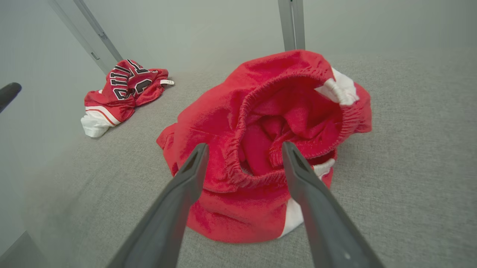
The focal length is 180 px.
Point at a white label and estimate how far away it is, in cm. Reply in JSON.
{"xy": [164, 81], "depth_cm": 45.4}
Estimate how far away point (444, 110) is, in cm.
18.6
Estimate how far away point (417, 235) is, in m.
0.127
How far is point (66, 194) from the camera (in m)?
0.298
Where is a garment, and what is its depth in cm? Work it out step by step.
Location: (285, 99)
Opposite edges: (192, 228), (324, 58)
Size in pixels = √((324 - 192)² + (228 - 58)²) = 215 px
Actual size ≈ 19.0 cm
Depth = focal length · actual size / size in pixels = 180 · 19.0 / 215 = 15.9 cm
